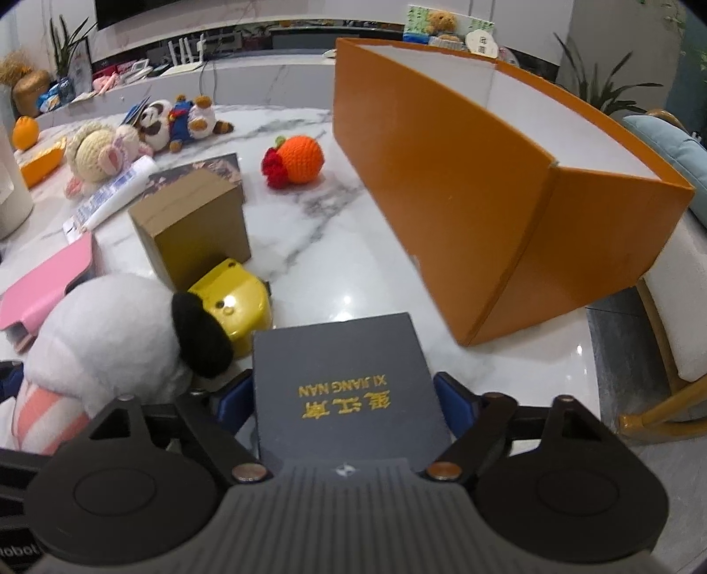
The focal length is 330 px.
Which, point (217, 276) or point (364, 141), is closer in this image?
point (217, 276)

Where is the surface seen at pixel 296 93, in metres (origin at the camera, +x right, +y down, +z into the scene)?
(-0.216, -0.841, 1.167)

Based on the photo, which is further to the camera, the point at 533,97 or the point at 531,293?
the point at 533,97

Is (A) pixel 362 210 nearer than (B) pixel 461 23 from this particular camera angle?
Yes

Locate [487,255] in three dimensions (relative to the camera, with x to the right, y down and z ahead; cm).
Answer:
(6.1, -1.9, 13.6)

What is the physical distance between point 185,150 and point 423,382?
36.0cm

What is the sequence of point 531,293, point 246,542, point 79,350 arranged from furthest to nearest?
point 531,293
point 79,350
point 246,542

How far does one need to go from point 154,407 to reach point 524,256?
0.14 meters

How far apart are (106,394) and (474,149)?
17.7 centimetres

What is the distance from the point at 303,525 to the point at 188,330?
0.10 meters

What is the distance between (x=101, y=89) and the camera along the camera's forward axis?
110.3 cm

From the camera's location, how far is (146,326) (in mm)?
110

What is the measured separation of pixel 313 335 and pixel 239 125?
1.172ft

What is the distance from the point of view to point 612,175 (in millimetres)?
97

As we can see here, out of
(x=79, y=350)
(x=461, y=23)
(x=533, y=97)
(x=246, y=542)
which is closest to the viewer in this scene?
(x=246, y=542)

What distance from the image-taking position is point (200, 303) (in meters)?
0.13

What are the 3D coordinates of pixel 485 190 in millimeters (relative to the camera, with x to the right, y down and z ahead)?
(58, -45, 127)

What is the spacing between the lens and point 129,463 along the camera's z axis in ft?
0.16

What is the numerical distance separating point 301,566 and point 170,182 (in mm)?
283

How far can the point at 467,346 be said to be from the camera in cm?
17.3

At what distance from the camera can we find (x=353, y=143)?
0.28 m

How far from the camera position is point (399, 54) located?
0.28m

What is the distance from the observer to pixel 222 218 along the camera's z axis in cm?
17.5
